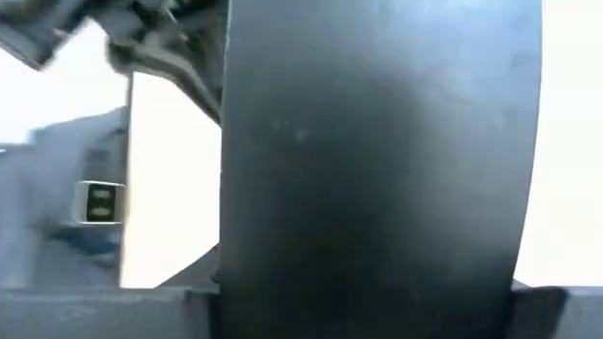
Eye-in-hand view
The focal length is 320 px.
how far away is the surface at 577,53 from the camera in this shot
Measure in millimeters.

240 millimeters

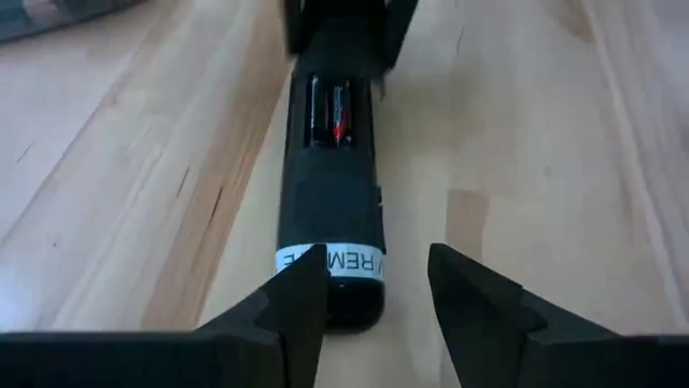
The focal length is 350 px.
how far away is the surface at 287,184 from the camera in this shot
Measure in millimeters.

138 millimeters

